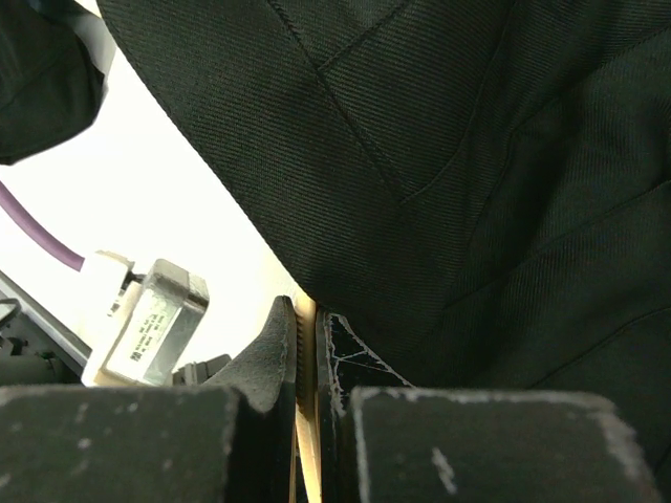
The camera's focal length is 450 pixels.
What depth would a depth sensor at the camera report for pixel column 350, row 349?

9.7 centimeters

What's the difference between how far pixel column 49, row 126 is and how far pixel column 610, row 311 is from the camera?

25.2 centimeters

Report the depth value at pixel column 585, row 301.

19.4 centimeters

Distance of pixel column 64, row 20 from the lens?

44.5 centimeters

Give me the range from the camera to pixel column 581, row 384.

19.9 centimeters

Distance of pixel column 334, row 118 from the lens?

11.5 centimeters

